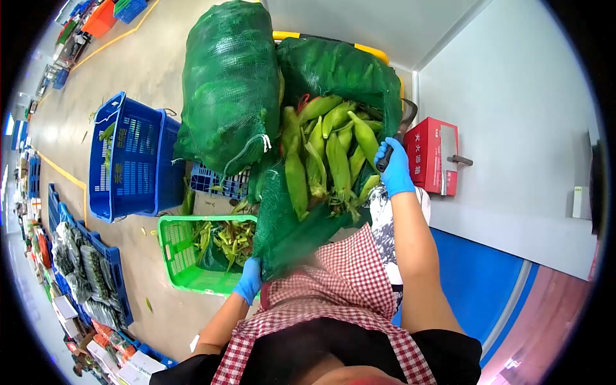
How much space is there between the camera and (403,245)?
1.105ft

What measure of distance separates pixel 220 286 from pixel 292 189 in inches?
34.15

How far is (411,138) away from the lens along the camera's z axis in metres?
0.948

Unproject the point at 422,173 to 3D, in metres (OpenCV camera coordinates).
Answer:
(0.567, -0.081, 0.822)

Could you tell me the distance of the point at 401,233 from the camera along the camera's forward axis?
1.136ft

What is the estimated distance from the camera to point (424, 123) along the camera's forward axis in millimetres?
792

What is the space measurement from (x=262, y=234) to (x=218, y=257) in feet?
2.669

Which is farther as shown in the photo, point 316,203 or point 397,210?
point 316,203

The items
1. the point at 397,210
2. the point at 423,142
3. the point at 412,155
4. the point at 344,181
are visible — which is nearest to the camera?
the point at 397,210

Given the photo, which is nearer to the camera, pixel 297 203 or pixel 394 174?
pixel 394 174

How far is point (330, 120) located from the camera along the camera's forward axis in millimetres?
749

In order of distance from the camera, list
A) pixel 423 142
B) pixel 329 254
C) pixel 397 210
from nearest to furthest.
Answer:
1. pixel 397 210
2. pixel 329 254
3. pixel 423 142

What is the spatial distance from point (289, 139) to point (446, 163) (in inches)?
27.66

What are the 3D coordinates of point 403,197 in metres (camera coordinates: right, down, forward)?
(0.196, 0.013, 0.355)

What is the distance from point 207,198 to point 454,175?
5.014 ft

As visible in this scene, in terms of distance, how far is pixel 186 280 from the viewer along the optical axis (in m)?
1.020

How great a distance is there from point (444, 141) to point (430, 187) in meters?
0.233

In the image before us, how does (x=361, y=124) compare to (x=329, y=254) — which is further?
(x=361, y=124)

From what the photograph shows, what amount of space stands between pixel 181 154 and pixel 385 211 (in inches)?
42.27

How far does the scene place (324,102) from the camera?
0.748 meters

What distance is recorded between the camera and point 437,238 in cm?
70.6

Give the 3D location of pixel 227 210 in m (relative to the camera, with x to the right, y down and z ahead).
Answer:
(-0.515, 0.135, 1.260)

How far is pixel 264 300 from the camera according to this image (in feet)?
1.609
